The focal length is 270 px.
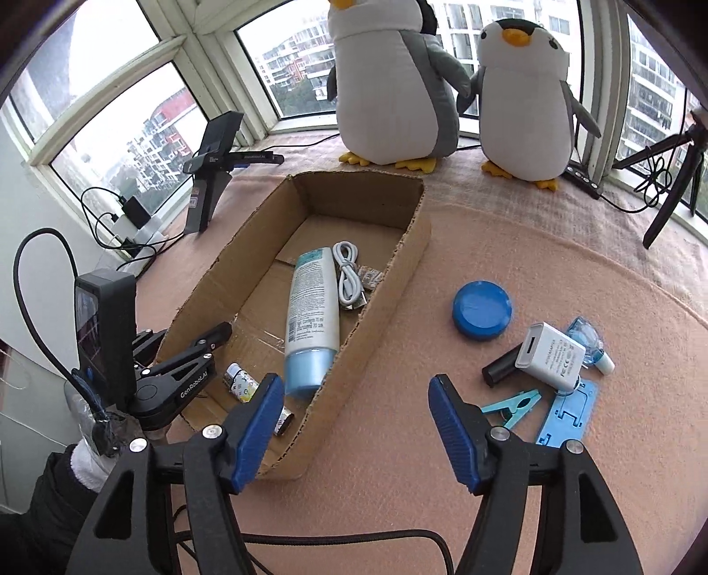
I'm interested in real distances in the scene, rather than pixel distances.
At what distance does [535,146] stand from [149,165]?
0.72 m

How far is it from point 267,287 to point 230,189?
1.002ft

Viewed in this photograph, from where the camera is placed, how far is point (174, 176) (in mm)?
493

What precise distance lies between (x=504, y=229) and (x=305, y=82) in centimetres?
50.9

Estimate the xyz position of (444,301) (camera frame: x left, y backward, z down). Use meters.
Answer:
(-0.076, -0.226, -0.005)

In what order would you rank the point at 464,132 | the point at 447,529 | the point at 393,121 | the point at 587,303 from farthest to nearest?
1. the point at 464,132
2. the point at 393,121
3. the point at 587,303
4. the point at 447,529

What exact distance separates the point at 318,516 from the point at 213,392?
0.511 feet

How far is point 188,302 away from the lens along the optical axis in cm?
22.8

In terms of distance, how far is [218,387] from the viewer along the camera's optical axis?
9.42 inches

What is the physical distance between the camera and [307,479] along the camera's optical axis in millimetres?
181

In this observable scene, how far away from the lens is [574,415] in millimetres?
142

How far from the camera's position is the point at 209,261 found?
0.35 m

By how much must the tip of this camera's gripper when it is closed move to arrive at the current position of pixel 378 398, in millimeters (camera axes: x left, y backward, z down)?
(-16, -72, 34)

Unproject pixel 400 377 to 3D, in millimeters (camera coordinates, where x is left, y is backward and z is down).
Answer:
(-35, -204, 55)

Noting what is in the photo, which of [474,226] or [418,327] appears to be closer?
[418,327]

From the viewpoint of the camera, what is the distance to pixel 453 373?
19.4cm

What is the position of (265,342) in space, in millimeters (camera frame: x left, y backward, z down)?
(86, -250, 34)

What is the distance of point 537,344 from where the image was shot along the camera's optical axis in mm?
148

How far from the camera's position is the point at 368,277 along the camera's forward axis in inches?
9.81

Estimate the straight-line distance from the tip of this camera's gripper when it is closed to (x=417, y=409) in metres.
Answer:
0.08

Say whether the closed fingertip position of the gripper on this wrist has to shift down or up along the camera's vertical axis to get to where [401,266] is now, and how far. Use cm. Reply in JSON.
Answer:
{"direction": "up", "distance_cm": 6.7}

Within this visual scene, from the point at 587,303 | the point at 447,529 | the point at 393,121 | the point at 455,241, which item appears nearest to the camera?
the point at 447,529

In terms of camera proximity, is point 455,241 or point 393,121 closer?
point 455,241

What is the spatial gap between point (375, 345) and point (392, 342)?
1.6cm

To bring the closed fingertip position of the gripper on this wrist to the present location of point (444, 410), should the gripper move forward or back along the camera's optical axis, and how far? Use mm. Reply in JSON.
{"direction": "back", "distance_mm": 37}

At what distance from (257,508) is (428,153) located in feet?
1.43

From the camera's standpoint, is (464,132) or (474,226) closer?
(474,226)
